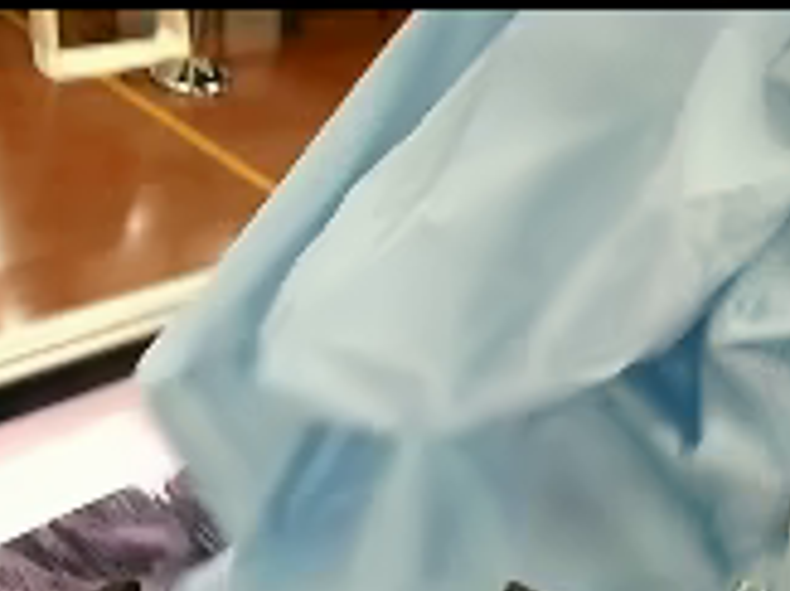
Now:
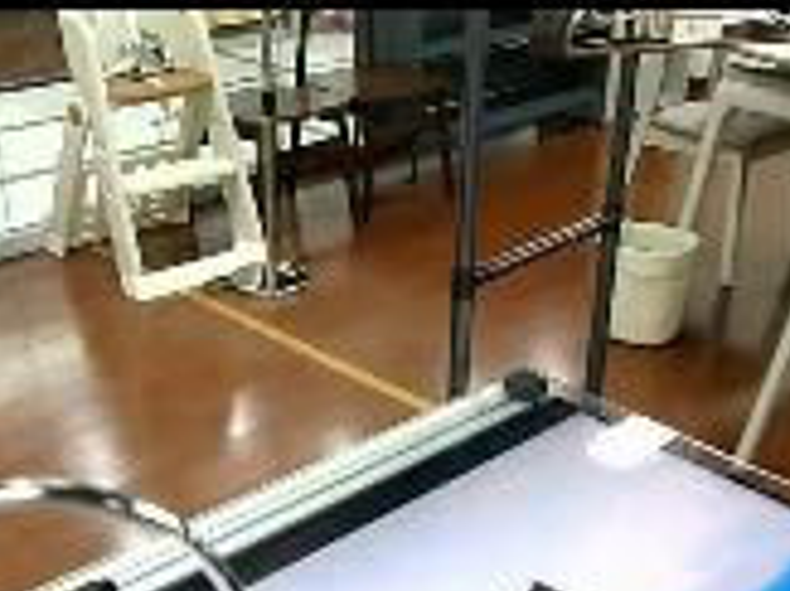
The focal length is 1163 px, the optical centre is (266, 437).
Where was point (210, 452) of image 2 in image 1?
[104, 244]
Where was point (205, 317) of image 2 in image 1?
[118, 105]
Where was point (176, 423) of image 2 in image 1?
[76, 211]
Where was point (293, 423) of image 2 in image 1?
[193, 228]
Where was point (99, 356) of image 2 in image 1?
[0, 130]
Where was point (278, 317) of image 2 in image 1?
[194, 116]
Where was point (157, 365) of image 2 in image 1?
[61, 149]
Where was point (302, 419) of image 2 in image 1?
[203, 224]
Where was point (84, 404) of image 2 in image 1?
out of view
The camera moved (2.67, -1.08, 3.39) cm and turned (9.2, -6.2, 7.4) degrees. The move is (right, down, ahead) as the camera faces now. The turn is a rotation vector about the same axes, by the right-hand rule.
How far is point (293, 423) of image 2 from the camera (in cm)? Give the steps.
In image 1: (193, 228)
Lens distortion: small
Corrected for the turn = (193, 228) rotated by (-9.2, 6.2, -7.4) degrees = (305, 420)
Parallax in x = 305 - 293 = 12 px
Pixels from centre = 305 - 266 = 39 px
Depth = (focal length * move right - pixels from centre * move ahead) / parallax = (1163 * 2.67 - 39 * 3.39) / 12 = (3105.21 - 132.21) / 12 = 2973 / 12 = 247.8 cm
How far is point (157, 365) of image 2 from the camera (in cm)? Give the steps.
In image 1: (61, 149)
Lens distortion: small
Corrected for the turn = (61, 149) rotated by (-9.2, 6.2, -7.4) degrees = (170, 363)
Parallax in x = 170 - 157 = 13 px
Pixels from centre = 170 - 266 = -96 px
Depth = (focal length * move right - pixels from centre * move ahead) / parallax = (1163 * 2.67 - (-96) * 3.39) / 13 = (3105.21 - (-325.44)) / 13 = 3430.65 / 13 = 263.9 cm
